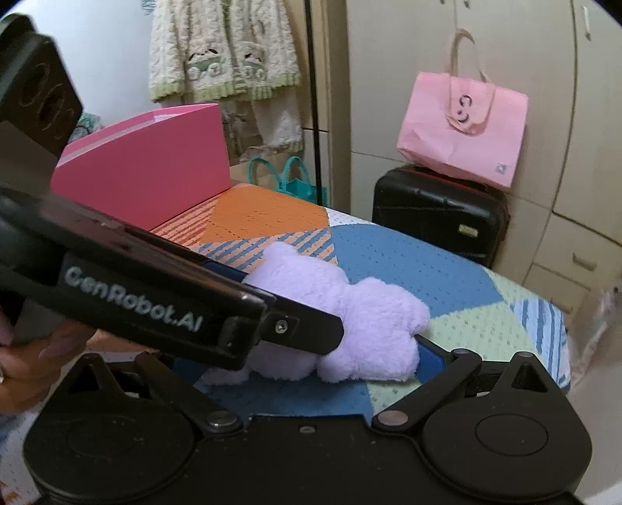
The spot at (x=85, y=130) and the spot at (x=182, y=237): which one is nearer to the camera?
The spot at (x=182, y=237).
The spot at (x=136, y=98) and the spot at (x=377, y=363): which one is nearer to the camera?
The spot at (x=377, y=363).
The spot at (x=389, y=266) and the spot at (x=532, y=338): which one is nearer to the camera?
The spot at (x=532, y=338).
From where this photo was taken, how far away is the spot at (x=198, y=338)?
Around 2.6 in.
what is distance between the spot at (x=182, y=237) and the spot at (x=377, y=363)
Around 8.8 in.
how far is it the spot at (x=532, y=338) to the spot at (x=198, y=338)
Around 7.9 in.
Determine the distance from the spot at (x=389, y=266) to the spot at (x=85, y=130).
Around 57.0 in.
